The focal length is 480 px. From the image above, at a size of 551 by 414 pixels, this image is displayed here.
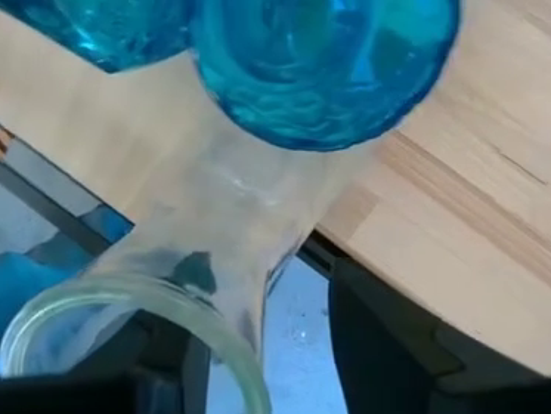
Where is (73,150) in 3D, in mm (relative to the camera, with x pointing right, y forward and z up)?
(-106, 244, 30)

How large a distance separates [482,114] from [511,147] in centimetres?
2.9

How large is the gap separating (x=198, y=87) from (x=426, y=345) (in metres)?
0.169

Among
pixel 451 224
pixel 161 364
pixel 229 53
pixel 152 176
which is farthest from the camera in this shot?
pixel 451 224

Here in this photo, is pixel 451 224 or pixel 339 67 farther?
pixel 451 224

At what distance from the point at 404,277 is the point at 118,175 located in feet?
0.767

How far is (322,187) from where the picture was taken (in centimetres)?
21.2

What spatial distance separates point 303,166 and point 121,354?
0.490 feet

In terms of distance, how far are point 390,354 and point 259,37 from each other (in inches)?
2.43

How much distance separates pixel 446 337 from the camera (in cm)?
7.6

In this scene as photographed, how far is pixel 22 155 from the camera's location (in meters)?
0.237

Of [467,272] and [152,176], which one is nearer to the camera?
[152,176]

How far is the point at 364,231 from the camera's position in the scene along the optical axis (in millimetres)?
374

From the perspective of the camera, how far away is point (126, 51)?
0.397 feet

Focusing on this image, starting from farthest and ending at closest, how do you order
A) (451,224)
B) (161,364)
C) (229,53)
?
1. (451,224)
2. (229,53)
3. (161,364)

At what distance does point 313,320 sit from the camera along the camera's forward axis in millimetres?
1311

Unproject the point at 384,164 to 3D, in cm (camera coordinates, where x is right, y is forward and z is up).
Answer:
(7.7, 35.2, 3.0)

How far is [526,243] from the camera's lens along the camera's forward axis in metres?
0.343

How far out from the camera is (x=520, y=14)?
29.7cm

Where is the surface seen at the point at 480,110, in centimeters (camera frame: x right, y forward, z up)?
(13.2, 32.2, 6.3)

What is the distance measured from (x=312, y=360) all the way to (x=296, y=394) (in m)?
0.138

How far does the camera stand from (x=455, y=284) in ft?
1.205

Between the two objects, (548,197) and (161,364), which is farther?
(548,197)
